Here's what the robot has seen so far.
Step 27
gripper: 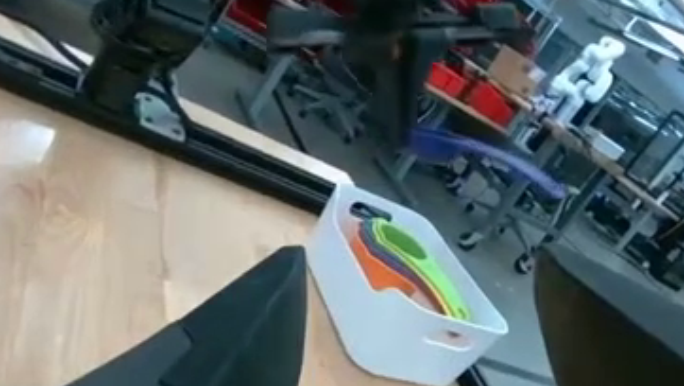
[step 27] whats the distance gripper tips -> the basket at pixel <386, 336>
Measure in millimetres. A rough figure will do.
404
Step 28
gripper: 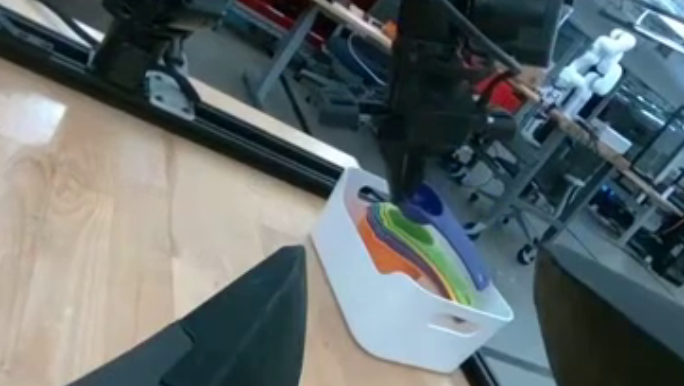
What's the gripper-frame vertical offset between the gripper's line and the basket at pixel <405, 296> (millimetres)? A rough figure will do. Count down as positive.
213
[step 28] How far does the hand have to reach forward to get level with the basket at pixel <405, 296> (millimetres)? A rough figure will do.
324
